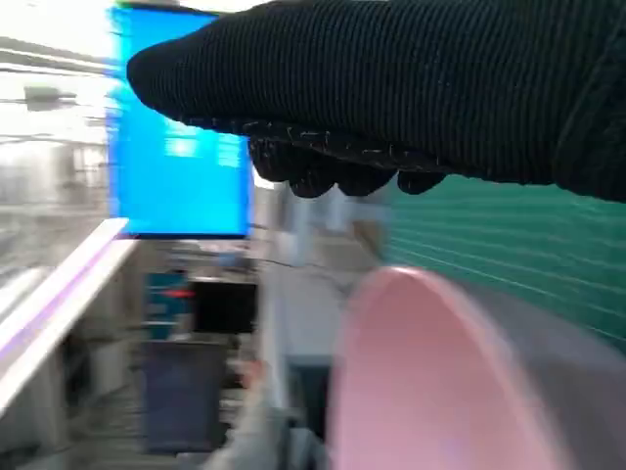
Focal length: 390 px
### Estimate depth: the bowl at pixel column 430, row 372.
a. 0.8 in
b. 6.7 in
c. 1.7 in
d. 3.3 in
b.

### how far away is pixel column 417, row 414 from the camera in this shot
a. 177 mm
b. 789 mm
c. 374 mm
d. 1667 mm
a.

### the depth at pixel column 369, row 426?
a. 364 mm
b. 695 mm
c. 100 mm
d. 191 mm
d.

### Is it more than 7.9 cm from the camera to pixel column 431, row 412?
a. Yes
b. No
a.

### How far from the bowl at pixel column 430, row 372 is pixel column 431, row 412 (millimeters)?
19 mm

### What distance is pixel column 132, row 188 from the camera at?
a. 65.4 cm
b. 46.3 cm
a.

